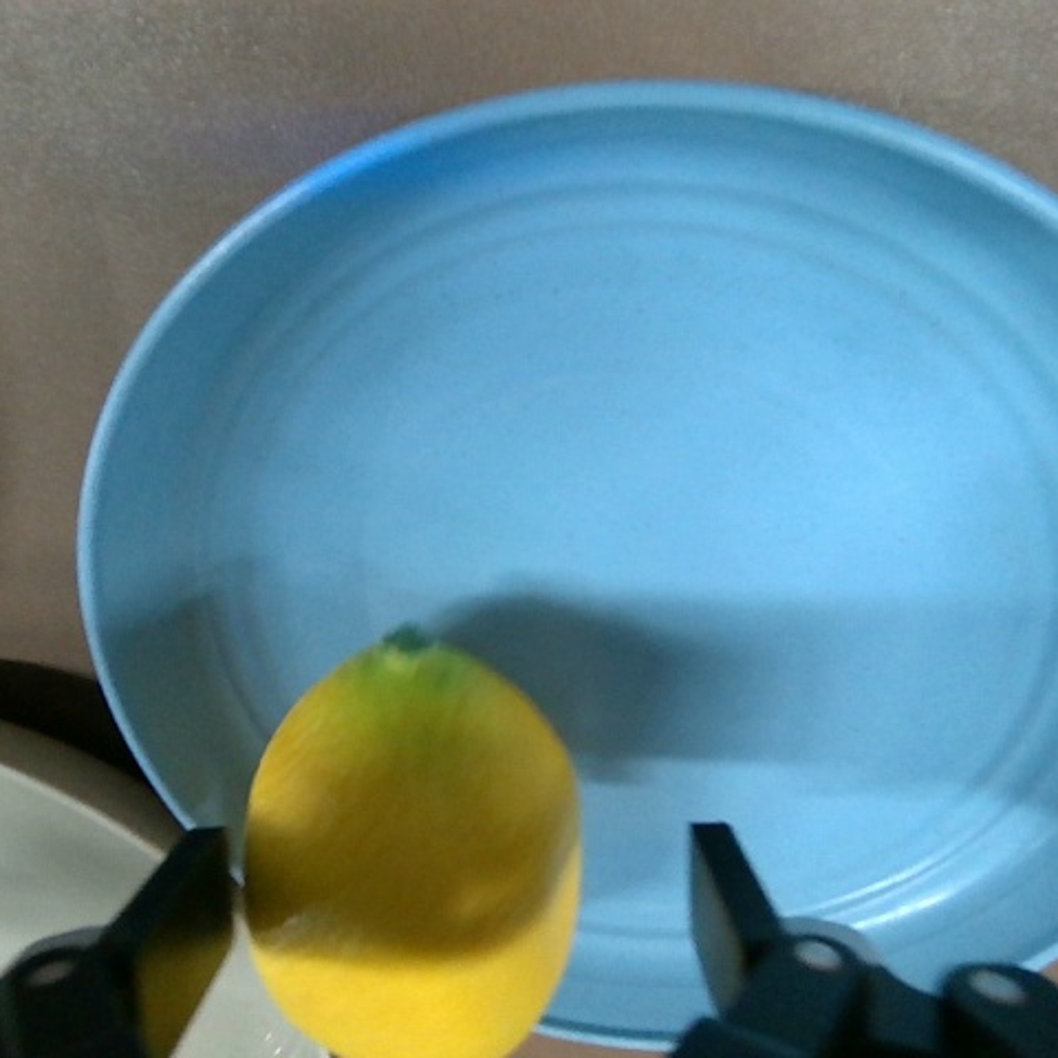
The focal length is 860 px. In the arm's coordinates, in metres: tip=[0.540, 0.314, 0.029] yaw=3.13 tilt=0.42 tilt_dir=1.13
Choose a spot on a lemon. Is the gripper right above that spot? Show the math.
Lemon: pixel (413, 838)
Going straight down, the gripper lands at: (462, 842)
Error right in the picture ≈ -0.002 m
Error up in the picture ≈ 0.023 m
Picture right, in the arm's axes = (cos(yaw), sin(yaw)) = (cos(3.13), sin(3.13)) = (-1.000, 0.012)
Picture up, in the arm's axes = (-sin(yaw), cos(yaw)) = (-0.012, -1.000)
Move = error right × picture right + error up × picture up = -0.002 × (-1.000, 0.012) + 0.023 × (-0.012, -1.000) = (0.002, -0.023) m
Target = tip + move = (0.540, 0.314) + (0.002, -0.023) = (0.542, 0.291) m
Length of the move = √(0.002² + (-0.023)²) = 0.023 m
Lined up (within 0.02 m)? 0.023 ≥ 0.02, so no
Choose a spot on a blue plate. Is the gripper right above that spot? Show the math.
Blue plate: pixel (737, 408)
Going straight down, the gripper lands at: (462, 842)
Error right in the picture ≈ 0.044 m
Error up in the picture ≈ 0.079 m
Picture right, in the arm's axes = (cos(yaw), sin(yaw)) = (cos(3.13), sin(3.13)) = (-1.000, 0.012)
Picture up, in the arm's axes = (-sin(yaw), cos(yaw)) = (-0.012, -1.000)
Move = error right × picture right + error up × picture up = 0.044 × (-1.000, 0.012) + 0.079 × (-0.012, -1.000) = (-0.045, -0.078) m
Target = tip + move = (0.540, 0.314) + (-0.045, -0.078) = (0.495, 0.236) m
Length of the move = √((-0.045)² + (-0.078)²) = 0.090 m
Lined up (within 0.02 m)? 0.090 ≥ 0.02, so no
